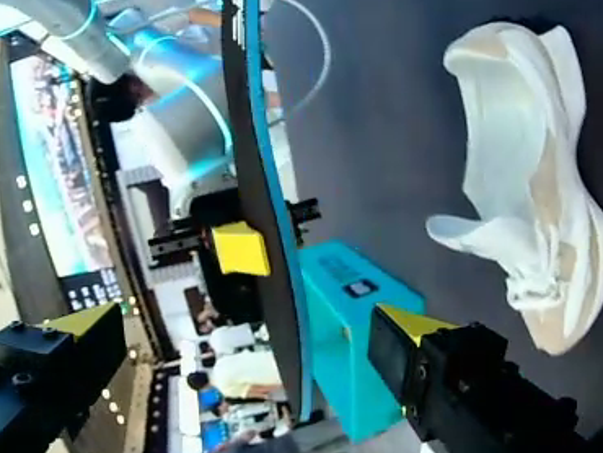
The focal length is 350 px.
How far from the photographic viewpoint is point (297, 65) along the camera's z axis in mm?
802

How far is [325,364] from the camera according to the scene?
851 millimetres

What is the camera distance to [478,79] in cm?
22.0

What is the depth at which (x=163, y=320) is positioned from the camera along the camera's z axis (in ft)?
22.666

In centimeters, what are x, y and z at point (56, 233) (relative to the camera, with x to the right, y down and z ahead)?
(-472.0, 29.6, 550.2)

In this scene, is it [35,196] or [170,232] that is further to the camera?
[35,196]

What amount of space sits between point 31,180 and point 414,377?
708.0 centimetres

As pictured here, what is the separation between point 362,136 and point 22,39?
687.5 centimetres

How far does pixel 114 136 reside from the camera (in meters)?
5.782

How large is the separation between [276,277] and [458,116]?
332 mm

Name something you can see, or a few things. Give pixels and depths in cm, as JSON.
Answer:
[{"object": "insole", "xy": [253, 155], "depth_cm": 13.8}, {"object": "shoe", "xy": [532, 189], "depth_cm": 18.5}]

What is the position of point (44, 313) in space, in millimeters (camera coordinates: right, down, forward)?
(-4691, 1852, 5044)

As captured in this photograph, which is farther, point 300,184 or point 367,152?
point 300,184

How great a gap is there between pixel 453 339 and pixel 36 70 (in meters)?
7.051

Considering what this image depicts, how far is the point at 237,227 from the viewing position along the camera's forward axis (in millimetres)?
192

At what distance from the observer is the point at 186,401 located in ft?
19.718

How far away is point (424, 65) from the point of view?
1.299 ft

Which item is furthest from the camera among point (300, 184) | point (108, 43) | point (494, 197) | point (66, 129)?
point (66, 129)
